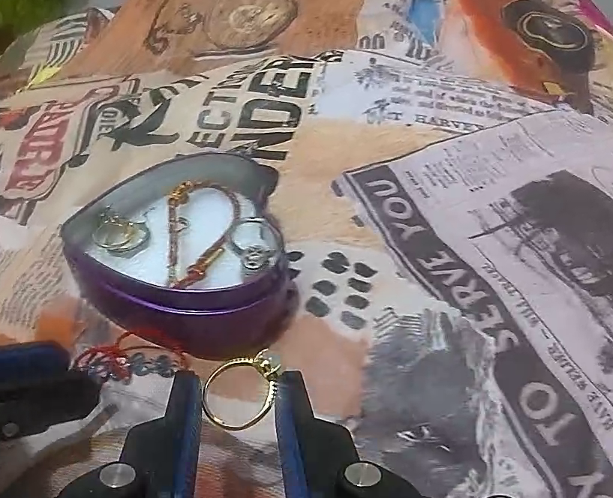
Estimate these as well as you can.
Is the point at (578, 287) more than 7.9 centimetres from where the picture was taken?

Yes

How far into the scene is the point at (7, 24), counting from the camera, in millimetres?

Around 1242 millimetres

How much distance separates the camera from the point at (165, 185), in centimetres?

Around 22.2 centimetres

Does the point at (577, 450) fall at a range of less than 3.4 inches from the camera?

No

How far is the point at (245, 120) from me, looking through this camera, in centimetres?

Around 30.3 centimetres

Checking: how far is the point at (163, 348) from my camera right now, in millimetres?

Around 177 millimetres

